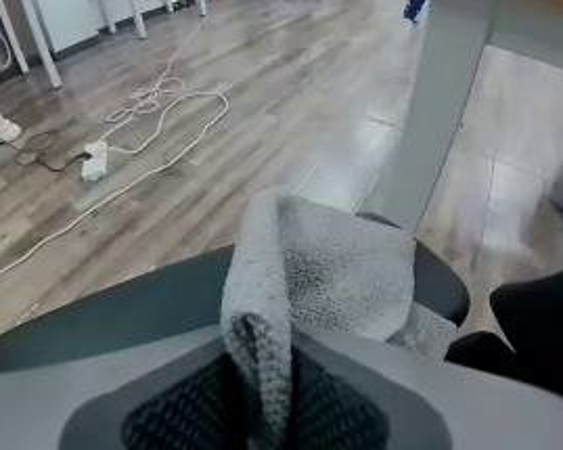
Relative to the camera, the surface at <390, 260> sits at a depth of 0.4 feet.
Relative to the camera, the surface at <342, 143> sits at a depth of 4.0 feet.
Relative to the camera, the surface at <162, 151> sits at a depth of 4.0 feet.
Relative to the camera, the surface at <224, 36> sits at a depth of 6.9 feet.
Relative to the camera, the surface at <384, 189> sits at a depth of 3.4 feet.
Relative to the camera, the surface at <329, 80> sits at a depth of 5.2 feet.
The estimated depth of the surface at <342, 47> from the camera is 6.3 feet.
